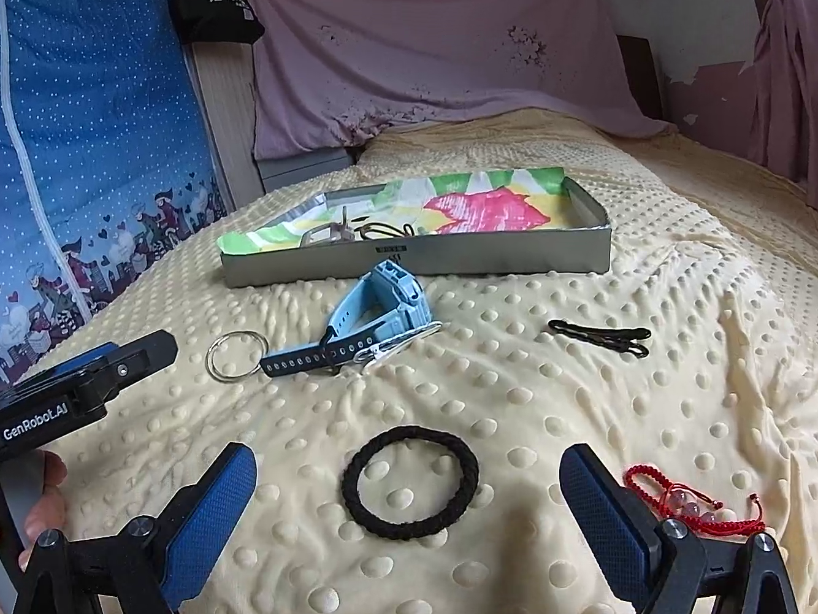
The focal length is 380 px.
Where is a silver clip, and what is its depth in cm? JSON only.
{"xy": [389, 346], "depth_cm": 22.8}
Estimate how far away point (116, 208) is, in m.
0.75
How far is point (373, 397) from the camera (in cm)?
19.1
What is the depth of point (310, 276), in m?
0.31
